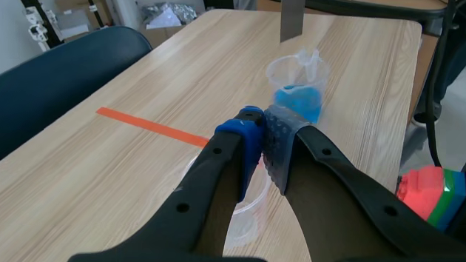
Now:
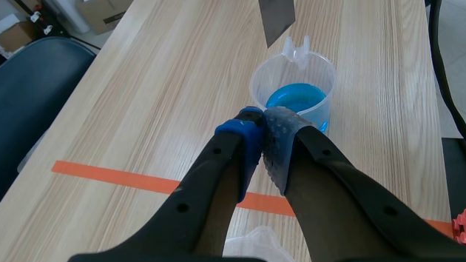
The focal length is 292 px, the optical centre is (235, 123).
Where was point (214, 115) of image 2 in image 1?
[233, 99]
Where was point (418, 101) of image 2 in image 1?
[393, 116]
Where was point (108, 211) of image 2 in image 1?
[132, 143]
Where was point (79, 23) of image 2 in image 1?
hidden
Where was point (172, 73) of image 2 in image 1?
[209, 69]
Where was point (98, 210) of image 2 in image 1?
[125, 142]
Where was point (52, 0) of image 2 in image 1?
[120, 22]
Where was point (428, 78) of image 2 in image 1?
[405, 105]
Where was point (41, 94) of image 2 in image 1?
[104, 64]
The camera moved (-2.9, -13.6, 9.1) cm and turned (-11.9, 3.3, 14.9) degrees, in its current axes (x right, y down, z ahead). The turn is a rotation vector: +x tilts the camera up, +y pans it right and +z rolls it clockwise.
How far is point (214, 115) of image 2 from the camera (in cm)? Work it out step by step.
Match in image 1: (233, 99)
Lens distortion: small
Without the rotation = (233, 99) rotated by (11.9, -3.3, -14.9) degrees = (201, 40)
Parallax in y = 40 - 115 = -75 px
Pixels from centre = 40 - 123 = -83 px
Depth = (focal length · move down - pixels from centre · move ahead) / parallax = (292 · (-13.6) - (-83) · 9.1) / (-75) = (-3971.2 - (-755.3)) / (-75) = -3215.9 / (-75) = 42.9 cm
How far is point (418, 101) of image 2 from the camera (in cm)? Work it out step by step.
Match in image 1: (393, 116)
Lens distortion: small
Without the rotation = (393, 116) rotated by (11.9, -3.3, -14.9) degrees = (363, 17)
Parallax in y = 17 - 101 = -84 px
Pixels from centre = 17 - 123 = -106 px
Depth = (focal length · move down - pixels from centre · move ahead) / parallax = (292 · (-13.6) - (-106) · 9.1) / (-84) = (-3971.2 - (-964.6)) / (-84) = -3006.6 / (-84) = 35.8 cm
